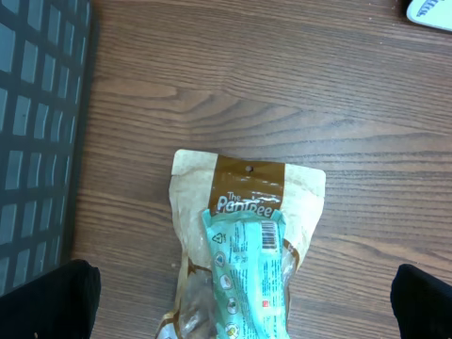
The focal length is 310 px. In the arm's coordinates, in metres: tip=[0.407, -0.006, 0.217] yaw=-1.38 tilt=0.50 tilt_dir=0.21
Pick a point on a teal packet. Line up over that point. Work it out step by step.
Teal packet: pixel (244, 234)
Going straight down, the gripper lands at: (242, 215)
Error right in the picture ~ 0.001 m
Error up in the picture ~ -0.015 m
Picture right, in the arm's axes = (cos(yaw), sin(yaw)) = (cos(-1.38), sin(-1.38)) = (0.190, -0.982)
Picture up, in the arm's axes = (-sin(yaw), cos(yaw)) = (0.982, 0.190)
Move = error right * picture right + error up * picture up = 0.001 * (0.190, -0.982) + (-0.015) * (0.982, 0.190) = (-0.015, -0.004) m
Target = tip + move = (0.407, -0.006) + (-0.015, -0.004) = (0.392, -0.010) m
Distance to move = sqrt((-0.015)**2 + (-0.004)**2) = 0.016 m
Lined up before moving (within 0.02 m)? 0.016 < 0.02, so yes
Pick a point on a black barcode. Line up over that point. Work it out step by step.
Black barcode: pixel (269, 225)
Going straight down, the gripper lands at: (242, 215)
Error right in the picture ~ 0.025 m
Error up in the picture ~ -0.008 m
Picture right, in the arm's axes = (cos(yaw), sin(yaw)) = (cos(-1.38), sin(-1.38)) = (0.190, -0.982)
Picture up, in the arm's axes = (-sin(yaw), cos(yaw)) = (0.982, 0.190)
Move = error right * picture right + error up * picture up = 0.025 * (0.190, -0.982) + (-0.008) * (0.982, 0.190) = (-0.003, -0.026) m
Target = tip + move = (0.407, -0.006) + (-0.003, -0.026) = (0.404, -0.032) m
Distance to move = sqrt((-0.003)**2 + (-0.026)**2) = 0.026 m
Lined up before moving (within 0.02 m)? 0.026 >= 0.02, so no
